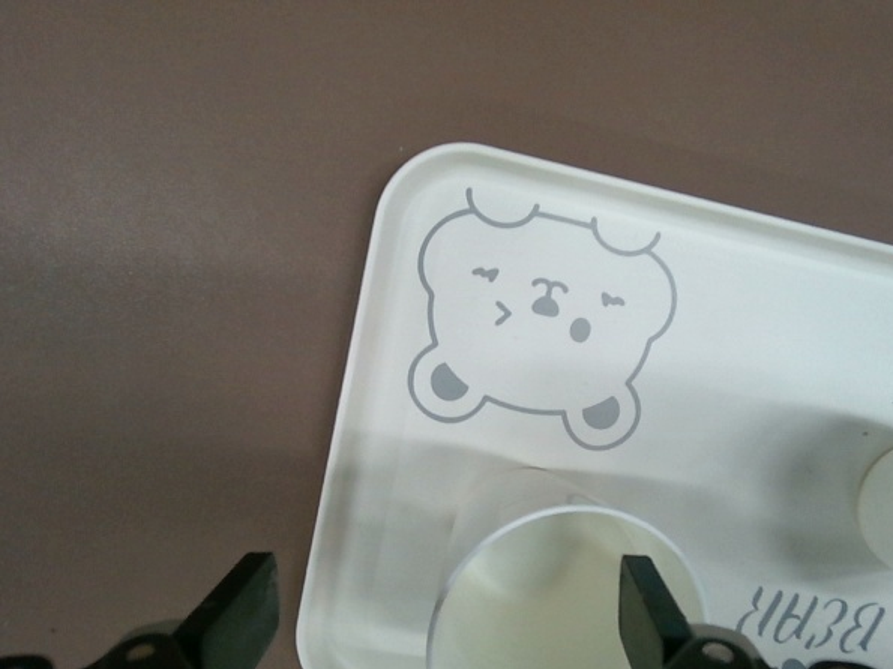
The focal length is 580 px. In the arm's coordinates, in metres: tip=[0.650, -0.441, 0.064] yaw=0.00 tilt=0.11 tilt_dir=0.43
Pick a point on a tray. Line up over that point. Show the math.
Tray: at (712, 363)
Spot straight below the gripper: (448, 586)
Offset right in the picture ≈ 0.110 m
Offset up in the picture ≈ 0.058 m
Picture right, in the arm's axes = (cos(yaw), sin(yaw)) = (cos(0.00), sin(0.00)) = (1.000, 0.000)
Picture up, in the arm's axes = (-sin(yaw), cos(yaw)) = (0.000, 1.000)
Move = offset right × picture right + offset up × picture up = 0.110 × (1.000, 0.000) + 0.058 × (0.000, 1.000) = (0.110, 0.058) m
Goal = tip + move = (0.650, -0.441) + (0.110, 0.058) = (0.760, -0.383) m
Distance to move = √(0.110² + 0.058²) = 0.124 m
Lined up to begin with (within 0.02 m)? 0.124 ≥ 0.02, so no
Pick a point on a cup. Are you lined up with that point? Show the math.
Cup: at (526, 645)
Spot straight below the gripper: (448, 586)
Offset right in the picture ≈ 0.027 m
Offset up in the picture ≈ -0.039 m
Picture right, in the arm's axes = (cos(yaw), sin(yaw)) = (cos(0.00), sin(0.00)) = (1.000, 0.000)
Picture up, in the arm's axes = (-sin(yaw), cos(yaw)) = (0.000, 1.000)
Move = offset right × picture right + offset up × picture up = 0.027 × (1.000, 0.000) + (-0.039) × (0.000, 1.000) = (0.027, -0.039) m
Goal = tip + move = (0.650, -0.441) + (0.027, -0.039) = (0.677, -0.480) m
Distance to move = √(0.027² + (-0.039)²) = 0.047 m
Lined up (within 0.02 m)? 0.047 ≥ 0.02, so no
